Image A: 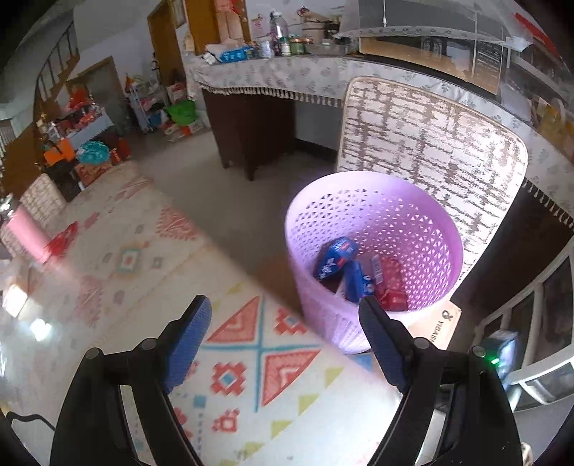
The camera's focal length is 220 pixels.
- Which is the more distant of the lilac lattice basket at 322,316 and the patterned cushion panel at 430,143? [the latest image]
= patterned cushion panel
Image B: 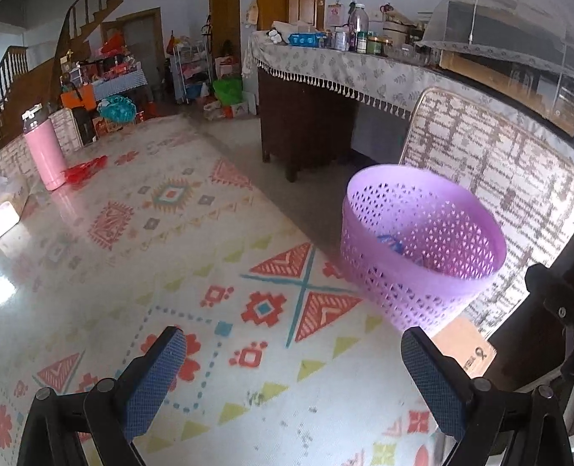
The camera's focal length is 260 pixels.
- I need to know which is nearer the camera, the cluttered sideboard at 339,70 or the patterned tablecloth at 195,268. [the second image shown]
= patterned tablecloth
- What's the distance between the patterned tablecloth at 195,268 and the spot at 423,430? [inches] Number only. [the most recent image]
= 9.1
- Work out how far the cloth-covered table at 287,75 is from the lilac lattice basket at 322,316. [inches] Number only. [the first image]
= 37.4
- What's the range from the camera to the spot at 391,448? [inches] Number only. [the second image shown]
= 4.5
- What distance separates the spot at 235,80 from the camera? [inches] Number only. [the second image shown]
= 105.2
